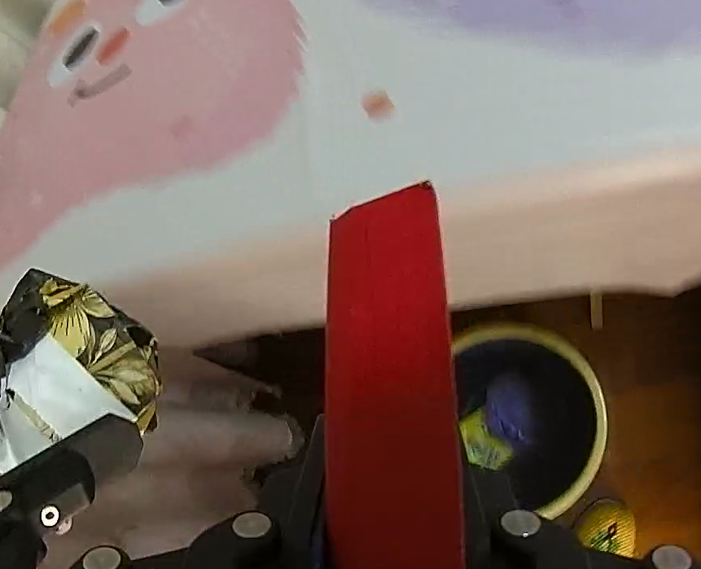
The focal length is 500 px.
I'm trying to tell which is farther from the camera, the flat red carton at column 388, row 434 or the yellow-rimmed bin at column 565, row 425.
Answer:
yellow-rimmed bin
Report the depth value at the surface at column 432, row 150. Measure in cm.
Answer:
18.2
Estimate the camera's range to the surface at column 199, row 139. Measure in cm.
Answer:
23.4
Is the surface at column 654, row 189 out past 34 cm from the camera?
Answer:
No.
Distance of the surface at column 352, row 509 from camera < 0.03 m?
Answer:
No.
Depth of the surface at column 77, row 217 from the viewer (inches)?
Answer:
10.3
